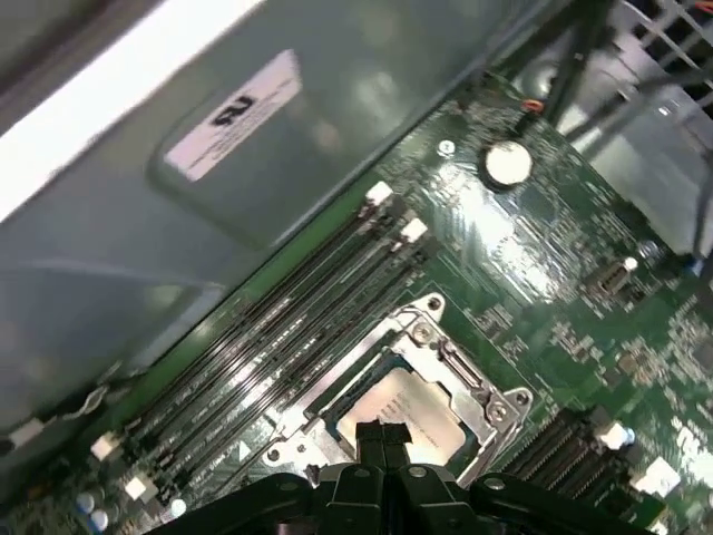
pixel 204,396 camera distance = 18.9 centimeters
3D distance between pixel 70,201 and pixel 340,299 = 13.1 centimeters
nearest pick (pixel 70,201, pixel 515,130) = pixel 70,201
pixel 291,118 z distance from camera = 10.4 centimeters
